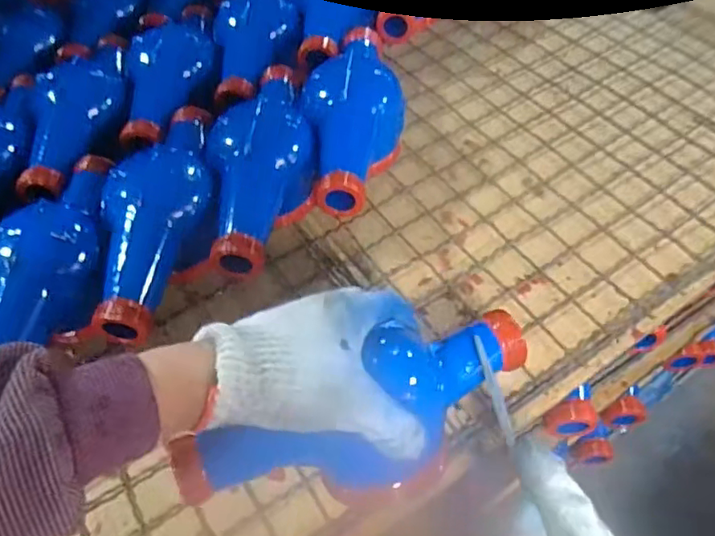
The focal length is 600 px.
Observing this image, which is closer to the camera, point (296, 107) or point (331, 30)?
point (296, 107)

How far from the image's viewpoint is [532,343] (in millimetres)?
454

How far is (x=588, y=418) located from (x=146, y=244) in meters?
0.36

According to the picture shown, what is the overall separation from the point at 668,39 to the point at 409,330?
1.650 ft

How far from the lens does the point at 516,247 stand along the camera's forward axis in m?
0.51

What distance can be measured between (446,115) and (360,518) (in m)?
0.40

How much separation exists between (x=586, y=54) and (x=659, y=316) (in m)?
0.33

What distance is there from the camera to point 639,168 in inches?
21.53

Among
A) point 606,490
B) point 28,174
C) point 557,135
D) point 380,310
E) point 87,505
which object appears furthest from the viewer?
point 606,490

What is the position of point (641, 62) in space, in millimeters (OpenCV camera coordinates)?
(299, -217, 634)

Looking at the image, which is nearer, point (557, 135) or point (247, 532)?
point (247, 532)

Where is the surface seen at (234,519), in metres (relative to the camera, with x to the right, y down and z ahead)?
(-0.081, 0.167, 0.398)

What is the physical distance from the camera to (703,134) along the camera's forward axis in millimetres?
561

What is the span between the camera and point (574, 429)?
0.46m

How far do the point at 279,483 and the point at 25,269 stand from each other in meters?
0.24

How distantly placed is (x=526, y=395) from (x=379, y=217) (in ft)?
0.67

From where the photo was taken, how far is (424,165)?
0.57 metres

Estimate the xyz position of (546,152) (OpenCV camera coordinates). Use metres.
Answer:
(0.179, -0.110, 0.569)

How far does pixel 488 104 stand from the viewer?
2.024ft

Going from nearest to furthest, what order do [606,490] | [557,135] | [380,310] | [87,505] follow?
[380,310]
[87,505]
[557,135]
[606,490]

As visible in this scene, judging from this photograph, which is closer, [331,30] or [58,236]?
[58,236]

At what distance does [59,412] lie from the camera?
25.1 cm

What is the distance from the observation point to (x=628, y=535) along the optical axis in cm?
67.1
